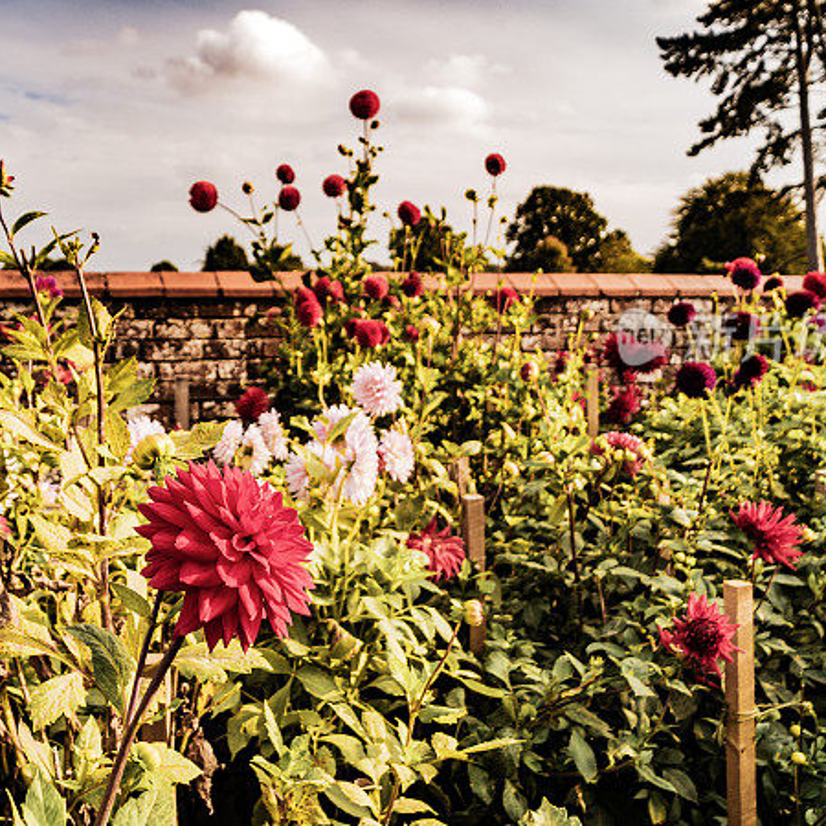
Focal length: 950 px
Tell me if the red flower at pixel (226, 553) is wider than 10 in. Write 1 for yes and 0 for no.

0

Which is farther away in this picture, the red flower at pixel (226, 553) or the green leaf at pixel (107, 663)?

the green leaf

